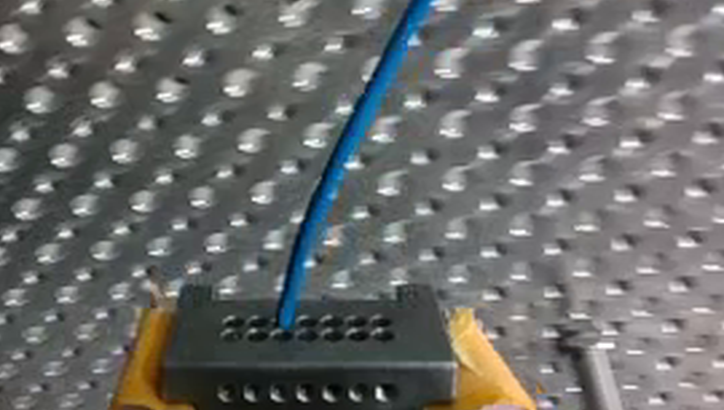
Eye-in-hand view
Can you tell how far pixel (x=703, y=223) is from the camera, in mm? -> Approximately 262 mm.
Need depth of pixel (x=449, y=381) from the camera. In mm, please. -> It's about 112 mm away.
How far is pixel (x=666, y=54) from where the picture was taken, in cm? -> That's 22.5 cm.
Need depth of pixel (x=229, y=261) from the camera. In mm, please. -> I'd say 272 mm.
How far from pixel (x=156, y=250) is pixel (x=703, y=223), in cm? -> Roughly 17.6 cm.
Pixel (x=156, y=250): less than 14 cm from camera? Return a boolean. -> False
